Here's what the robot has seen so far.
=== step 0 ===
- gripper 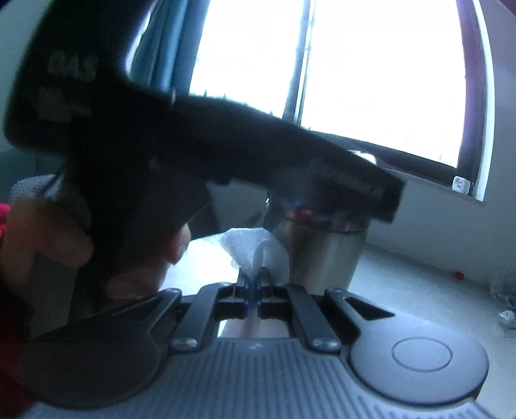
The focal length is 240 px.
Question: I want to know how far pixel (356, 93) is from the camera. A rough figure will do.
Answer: Around 89 cm

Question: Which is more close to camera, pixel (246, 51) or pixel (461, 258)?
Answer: Pixel (461, 258)

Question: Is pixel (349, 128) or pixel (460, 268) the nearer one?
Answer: Pixel (460, 268)

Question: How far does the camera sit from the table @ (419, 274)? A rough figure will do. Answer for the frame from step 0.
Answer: Around 60 cm

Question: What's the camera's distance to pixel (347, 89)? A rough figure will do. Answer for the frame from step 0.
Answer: Around 91 cm

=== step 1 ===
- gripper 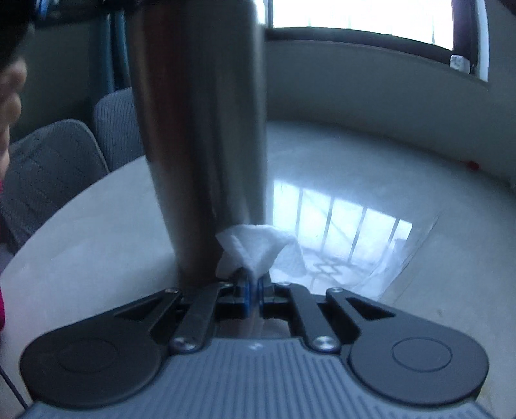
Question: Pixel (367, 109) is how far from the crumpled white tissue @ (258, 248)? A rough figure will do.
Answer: Around 69 cm

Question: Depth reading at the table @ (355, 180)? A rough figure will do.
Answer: Around 36 cm

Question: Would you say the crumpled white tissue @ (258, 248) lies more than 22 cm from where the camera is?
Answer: No

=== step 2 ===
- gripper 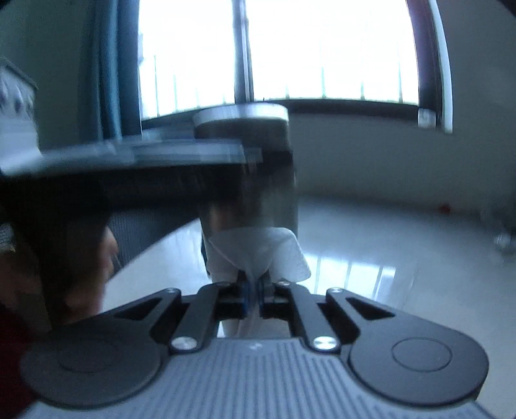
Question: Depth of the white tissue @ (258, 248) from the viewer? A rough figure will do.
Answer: Around 13 cm

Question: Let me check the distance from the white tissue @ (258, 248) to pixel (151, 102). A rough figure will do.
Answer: Around 154 cm

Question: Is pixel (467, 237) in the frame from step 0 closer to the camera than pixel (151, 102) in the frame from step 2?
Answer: Yes

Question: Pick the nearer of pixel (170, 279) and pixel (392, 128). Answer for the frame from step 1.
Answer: Pixel (170, 279)

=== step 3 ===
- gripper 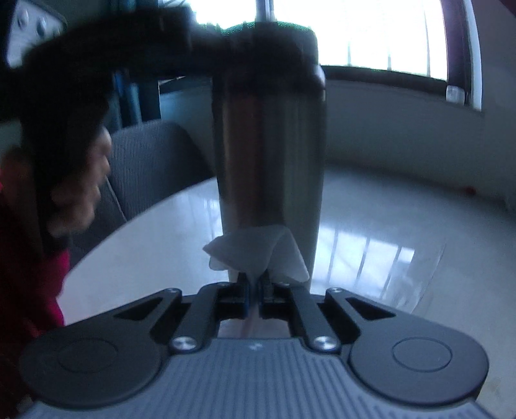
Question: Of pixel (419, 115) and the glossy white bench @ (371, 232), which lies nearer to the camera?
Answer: The glossy white bench @ (371, 232)

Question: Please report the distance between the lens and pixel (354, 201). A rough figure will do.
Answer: Around 68 cm

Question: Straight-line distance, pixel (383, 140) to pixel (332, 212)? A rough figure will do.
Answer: Around 53 cm

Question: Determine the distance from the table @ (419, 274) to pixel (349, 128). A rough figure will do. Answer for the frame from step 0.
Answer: Around 67 cm

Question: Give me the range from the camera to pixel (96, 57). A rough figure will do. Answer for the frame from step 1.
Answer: Around 72 cm

